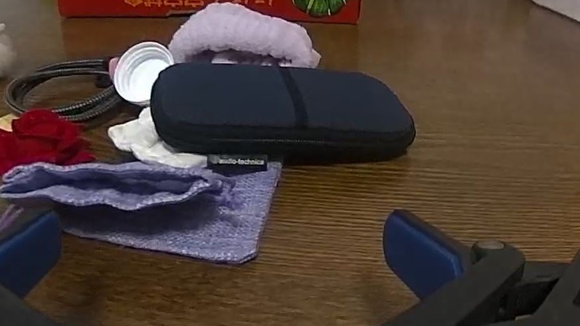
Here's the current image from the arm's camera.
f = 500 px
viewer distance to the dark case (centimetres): 24.5
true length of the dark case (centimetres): 14.2
